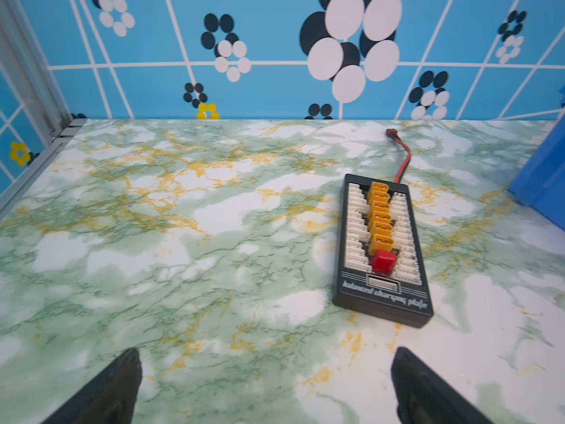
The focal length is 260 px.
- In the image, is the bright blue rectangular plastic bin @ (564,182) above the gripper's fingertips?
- yes
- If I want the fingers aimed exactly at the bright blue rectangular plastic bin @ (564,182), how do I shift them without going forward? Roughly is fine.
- 305 millimetres right, then 0 millimetres up
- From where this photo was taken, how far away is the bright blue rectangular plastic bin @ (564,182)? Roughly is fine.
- 257 millimetres
